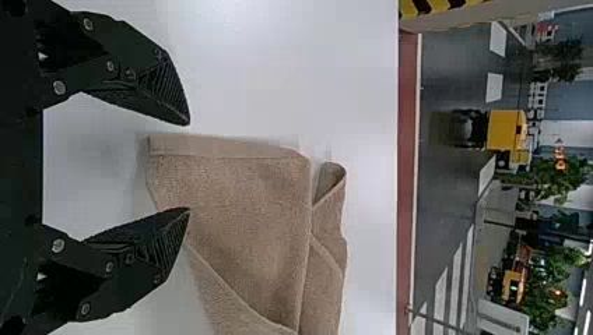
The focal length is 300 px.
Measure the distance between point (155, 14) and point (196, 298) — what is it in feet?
0.896

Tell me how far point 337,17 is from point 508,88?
933.5cm

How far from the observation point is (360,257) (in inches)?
19.65

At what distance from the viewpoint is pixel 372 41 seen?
18.39 inches

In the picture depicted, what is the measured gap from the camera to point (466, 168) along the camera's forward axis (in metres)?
4.922

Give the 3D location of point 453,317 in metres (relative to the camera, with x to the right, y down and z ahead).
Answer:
(2.686, 2.594, 5.129)

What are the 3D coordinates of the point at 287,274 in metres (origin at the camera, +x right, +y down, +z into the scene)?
(-0.011, 0.126, 0.352)

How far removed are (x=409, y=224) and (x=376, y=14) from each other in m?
2.898

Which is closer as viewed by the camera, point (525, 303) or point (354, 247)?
point (354, 247)

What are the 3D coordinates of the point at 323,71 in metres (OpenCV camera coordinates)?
(0.035, -0.123, 0.395)

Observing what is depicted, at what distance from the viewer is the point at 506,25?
6.464 meters

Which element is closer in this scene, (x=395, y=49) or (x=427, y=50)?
(x=395, y=49)

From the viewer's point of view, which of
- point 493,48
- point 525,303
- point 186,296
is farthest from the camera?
point 525,303

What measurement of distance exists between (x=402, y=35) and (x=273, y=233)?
8.462 feet

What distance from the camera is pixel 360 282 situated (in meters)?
0.508

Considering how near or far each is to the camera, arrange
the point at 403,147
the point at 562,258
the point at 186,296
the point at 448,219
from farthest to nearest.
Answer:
the point at 562,258, the point at 448,219, the point at 403,147, the point at 186,296

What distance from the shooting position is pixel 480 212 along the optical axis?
6022mm

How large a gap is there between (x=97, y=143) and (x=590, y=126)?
15555mm

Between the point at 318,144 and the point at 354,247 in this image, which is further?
the point at 354,247

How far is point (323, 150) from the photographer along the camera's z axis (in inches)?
15.97

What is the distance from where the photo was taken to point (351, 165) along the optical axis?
455mm

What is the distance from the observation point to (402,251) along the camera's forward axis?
2998 mm

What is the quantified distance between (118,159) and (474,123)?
482.1 cm
